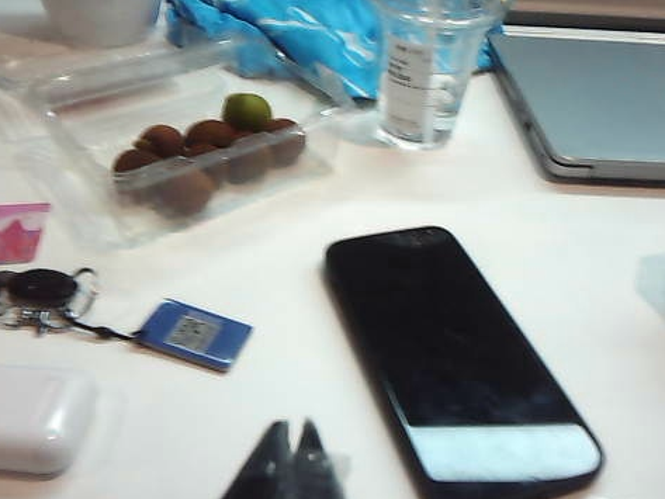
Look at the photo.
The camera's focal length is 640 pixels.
the black phone at (494,442) distance from fingertips = 7.8 in.
the white case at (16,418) lateral offset from the fingertips = 4.8 in left.
forward gap from the fingertips along the gripper's pointing direction to the white case = 4.3 in.
